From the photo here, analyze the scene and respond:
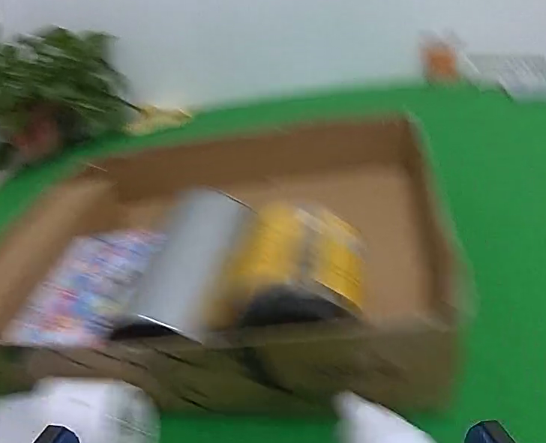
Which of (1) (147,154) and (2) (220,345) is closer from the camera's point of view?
(2) (220,345)

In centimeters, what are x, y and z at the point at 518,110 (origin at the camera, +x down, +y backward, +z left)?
(-21.4, -73.7, -43.6)

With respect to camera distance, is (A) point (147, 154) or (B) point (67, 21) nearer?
(A) point (147, 154)

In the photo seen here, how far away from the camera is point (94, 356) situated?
28.6 cm

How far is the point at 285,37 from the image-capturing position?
3.381ft

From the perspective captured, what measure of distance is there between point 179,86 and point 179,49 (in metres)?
0.096

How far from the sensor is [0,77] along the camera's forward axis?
0.923 meters

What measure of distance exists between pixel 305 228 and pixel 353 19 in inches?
33.15

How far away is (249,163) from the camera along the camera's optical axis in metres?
0.587

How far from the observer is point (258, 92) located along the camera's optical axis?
110.8 centimetres

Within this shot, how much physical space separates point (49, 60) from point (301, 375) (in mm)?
1021

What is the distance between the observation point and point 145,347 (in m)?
0.277

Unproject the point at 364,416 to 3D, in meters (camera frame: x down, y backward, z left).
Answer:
(0.101, -0.224, -0.048)

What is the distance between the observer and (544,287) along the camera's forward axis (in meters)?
0.332

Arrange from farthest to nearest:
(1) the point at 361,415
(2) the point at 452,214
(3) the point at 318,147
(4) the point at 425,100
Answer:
(4) the point at 425,100, (3) the point at 318,147, (2) the point at 452,214, (1) the point at 361,415

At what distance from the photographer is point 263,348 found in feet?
0.856

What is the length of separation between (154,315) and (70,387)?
75 millimetres
